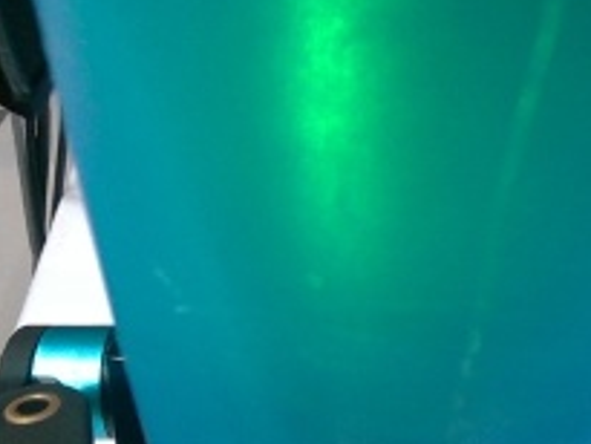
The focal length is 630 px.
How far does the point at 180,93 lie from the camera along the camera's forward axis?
0.134 ft

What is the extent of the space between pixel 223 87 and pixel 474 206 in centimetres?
1.8

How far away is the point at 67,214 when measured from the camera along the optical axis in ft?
1.002

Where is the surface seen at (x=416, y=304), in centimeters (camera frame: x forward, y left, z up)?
(4.7, -0.9, -0.6)

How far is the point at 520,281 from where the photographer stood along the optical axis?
46mm

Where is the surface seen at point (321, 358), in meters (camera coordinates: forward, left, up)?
(0.050, -0.002, -0.011)

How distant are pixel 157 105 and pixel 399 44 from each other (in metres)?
0.016

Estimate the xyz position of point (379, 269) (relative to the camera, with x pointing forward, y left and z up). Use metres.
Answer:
(0.045, -0.006, -0.003)

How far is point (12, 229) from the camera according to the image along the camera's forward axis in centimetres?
138.1

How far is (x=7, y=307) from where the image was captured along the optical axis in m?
1.212

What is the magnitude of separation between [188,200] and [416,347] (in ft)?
0.069

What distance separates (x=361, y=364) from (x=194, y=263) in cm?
1.6

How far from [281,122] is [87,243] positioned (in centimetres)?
26.8

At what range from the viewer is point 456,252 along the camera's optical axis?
4.4cm

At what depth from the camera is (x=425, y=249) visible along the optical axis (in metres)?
0.044

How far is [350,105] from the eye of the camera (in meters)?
0.039

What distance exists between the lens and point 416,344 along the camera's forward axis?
0.049 m
